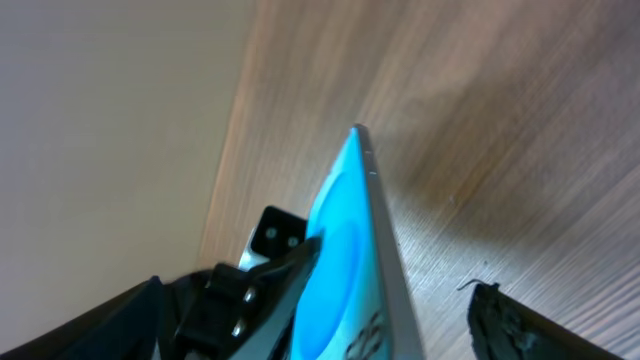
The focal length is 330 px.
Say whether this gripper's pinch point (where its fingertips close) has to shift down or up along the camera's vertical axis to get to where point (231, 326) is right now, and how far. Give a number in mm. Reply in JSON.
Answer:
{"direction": "down", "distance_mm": 45}

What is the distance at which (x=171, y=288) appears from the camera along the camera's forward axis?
0.276 metres

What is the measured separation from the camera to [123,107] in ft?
1.425

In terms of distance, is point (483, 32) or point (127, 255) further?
point (127, 255)

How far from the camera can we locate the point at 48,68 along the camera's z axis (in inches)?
13.89

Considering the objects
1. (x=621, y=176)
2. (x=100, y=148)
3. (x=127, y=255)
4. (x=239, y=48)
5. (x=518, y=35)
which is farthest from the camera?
(x=127, y=255)

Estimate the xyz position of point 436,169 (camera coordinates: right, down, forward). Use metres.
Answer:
(0.125, -0.010, 0.337)

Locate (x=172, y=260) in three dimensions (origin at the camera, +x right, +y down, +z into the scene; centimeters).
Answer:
(-31.7, 17.9, 71.0)

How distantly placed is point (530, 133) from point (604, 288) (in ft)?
0.452

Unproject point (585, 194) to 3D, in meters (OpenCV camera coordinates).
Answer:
(0.216, 0.012, 0.258)

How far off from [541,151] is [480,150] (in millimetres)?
49

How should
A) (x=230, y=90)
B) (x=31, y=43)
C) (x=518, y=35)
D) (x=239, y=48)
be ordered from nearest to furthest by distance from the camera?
(x=518, y=35), (x=31, y=43), (x=239, y=48), (x=230, y=90)

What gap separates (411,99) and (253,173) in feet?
1.008

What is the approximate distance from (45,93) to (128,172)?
162mm

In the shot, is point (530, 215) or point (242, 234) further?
point (242, 234)

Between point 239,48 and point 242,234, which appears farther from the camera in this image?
point 242,234

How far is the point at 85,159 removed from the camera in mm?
442

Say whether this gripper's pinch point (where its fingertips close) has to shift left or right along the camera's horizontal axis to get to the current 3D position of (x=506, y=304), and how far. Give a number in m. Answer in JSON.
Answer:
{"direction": "right", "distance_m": 0.046}

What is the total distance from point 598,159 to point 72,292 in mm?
761

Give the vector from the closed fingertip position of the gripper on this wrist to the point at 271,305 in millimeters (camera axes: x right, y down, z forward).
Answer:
(-22, 26, 61)

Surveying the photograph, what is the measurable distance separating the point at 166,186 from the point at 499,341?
582 millimetres

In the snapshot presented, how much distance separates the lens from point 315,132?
444 mm

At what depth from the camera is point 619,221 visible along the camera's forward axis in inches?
9.72

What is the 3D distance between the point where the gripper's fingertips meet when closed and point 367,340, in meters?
0.022

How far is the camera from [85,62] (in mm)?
373

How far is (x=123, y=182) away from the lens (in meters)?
0.506

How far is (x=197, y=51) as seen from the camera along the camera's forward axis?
456 millimetres
